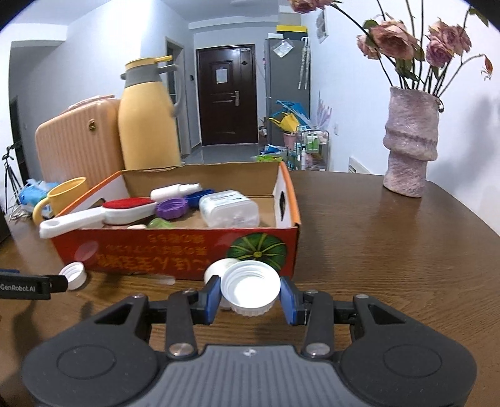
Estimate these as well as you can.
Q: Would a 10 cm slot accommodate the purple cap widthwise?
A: yep
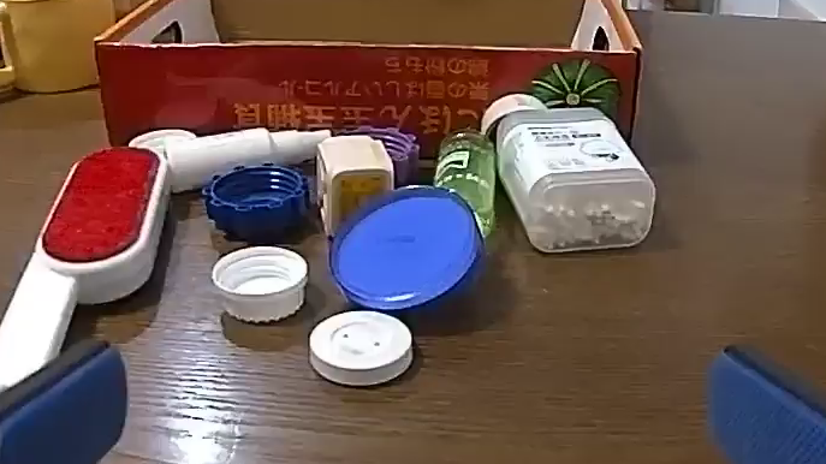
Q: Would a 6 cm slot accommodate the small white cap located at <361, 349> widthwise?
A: yep
